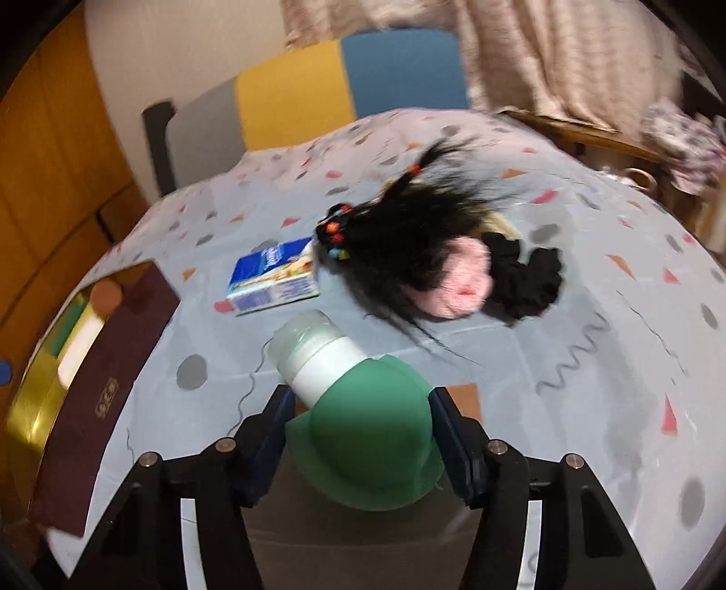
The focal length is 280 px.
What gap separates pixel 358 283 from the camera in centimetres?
21.2

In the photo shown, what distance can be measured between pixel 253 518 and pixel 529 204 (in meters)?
0.35

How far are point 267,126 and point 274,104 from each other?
84 mm

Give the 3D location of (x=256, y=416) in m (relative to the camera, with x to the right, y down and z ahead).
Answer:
(-0.037, 0.036, 0.091)

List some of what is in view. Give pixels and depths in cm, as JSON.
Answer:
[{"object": "green bottle", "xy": [363, 422], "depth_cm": 9.3}]

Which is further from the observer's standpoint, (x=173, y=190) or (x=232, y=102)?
(x=173, y=190)

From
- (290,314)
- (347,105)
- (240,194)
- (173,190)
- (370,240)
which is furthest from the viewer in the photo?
(173,190)

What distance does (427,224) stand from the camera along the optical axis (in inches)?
5.81

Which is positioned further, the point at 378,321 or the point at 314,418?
the point at 378,321

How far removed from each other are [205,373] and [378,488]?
0.15m

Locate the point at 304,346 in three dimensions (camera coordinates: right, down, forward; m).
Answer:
(-0.023, 0.012, 0.114)

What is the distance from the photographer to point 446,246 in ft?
0.50

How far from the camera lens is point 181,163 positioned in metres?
0.81

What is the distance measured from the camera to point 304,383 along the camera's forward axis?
0.11 meters

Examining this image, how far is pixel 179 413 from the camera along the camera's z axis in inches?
6.09

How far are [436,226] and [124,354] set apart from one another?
10.19 inches

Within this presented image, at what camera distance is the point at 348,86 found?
2.110 ft

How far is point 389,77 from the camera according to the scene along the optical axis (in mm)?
618
